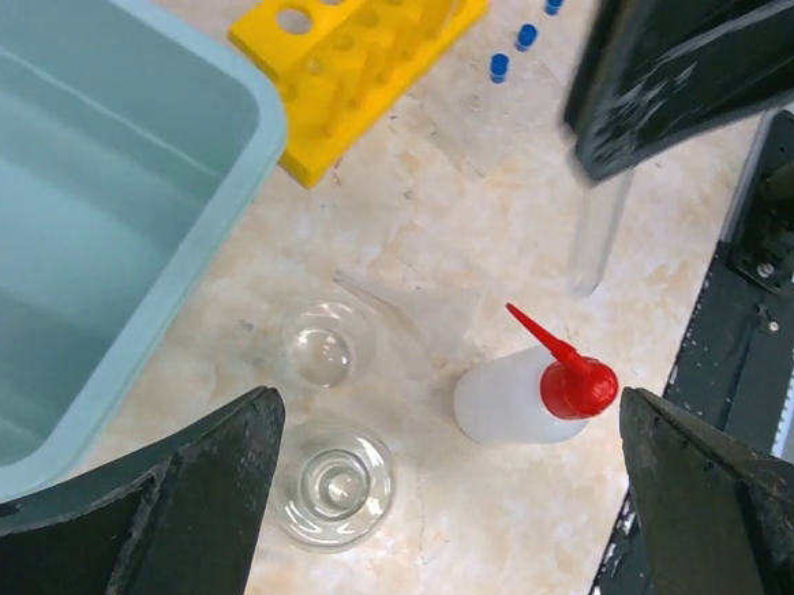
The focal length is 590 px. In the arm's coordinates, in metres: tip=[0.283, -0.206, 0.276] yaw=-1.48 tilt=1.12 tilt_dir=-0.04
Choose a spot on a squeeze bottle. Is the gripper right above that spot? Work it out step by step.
Squeeze bottle: pixel (530, 396)
Going straight down, the gripper lands at: (345, 444)
Gap right in the image ≈ 0.092 m
Gap up in the image ≈ 0.024 m
Image right, in the arm's axes = (cos(yaw), sin(yaw)) = (cos(-1.48), sin(-1.48)) = (0.091, -0.996)
Image up, in the arm's axes = (-sin(yaw), cos(yaw)) = (0.996, 0.091)
Move = gap right × image right + gap up × image up = 0.092 × (0.091, -0.996) + 0.024 × (0.996, 0.091) = (0.032, -0.089) m
New position = tip + move = (0.283, -0.206) + (0.032, -0.089) = (0.315, -0.295) m
Distance to move = √(0.032² + (-0.089)²) = 0.095 m
Lined up (within 0.02 m)? 0.095 ≥ 0.02, so no
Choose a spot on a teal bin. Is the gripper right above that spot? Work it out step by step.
Teal bin: pixel (75, 130)
Going straight down, the gripper lands at: (345, 444)
Gap right in the image ≈ -0.182 m
Gap up in the image ≈ 0.191 m
Image right, in the arm's axes = (cos(yaw), sin(yaw)) = (cos(-1.48), sin(-1.48)) = (0.091, -0.996)
Image up, in the arm's axes = (-sin(yaw), cos(yaw)) = (0.996, 0.091)
Move = gap right × image right + gap up × image up = -0.182 × (0.091, -0.996) + 0.191 × (0.996, 0.091) = (0.174, 0.199) m
New position = tip + move = (0.283, -0.206) + (0.174, 0.199) = (0.457, -0.007) m
Distance to move = √(0.174² + 0.199²) = 0.264 m
Lined up (within 0.02 m)? 0.264 ≥ 0.02, so no
